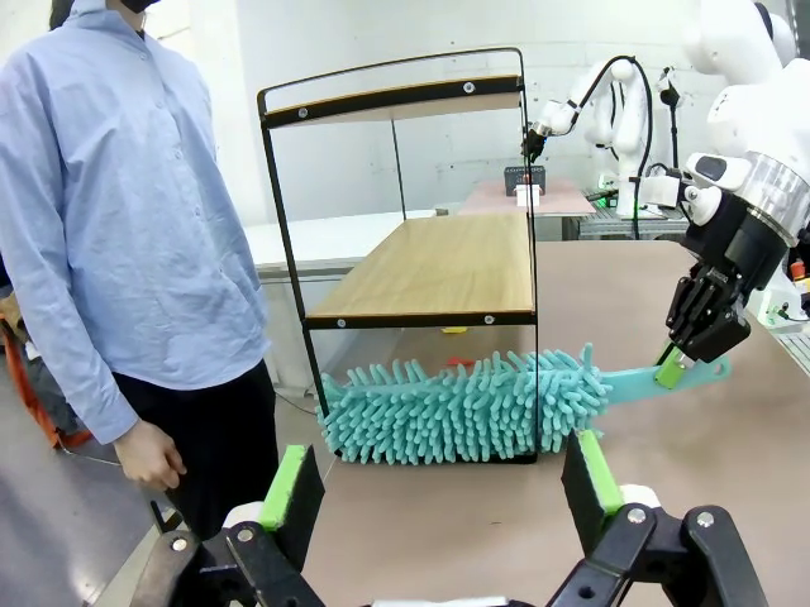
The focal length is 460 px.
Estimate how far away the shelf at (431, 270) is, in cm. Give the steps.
Real size ≈ 19.3 cm
Edges: (348, 273), (532, 268)
Size in pixels = √((532 - 348)² + (273 - 268)²) = 184 px
Distance = focal length · real size / size in pixels = 460 · 19.3 / 184 = 48.2 cm
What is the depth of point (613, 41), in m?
2.622
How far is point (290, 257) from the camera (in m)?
0.382
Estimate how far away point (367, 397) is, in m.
0.430
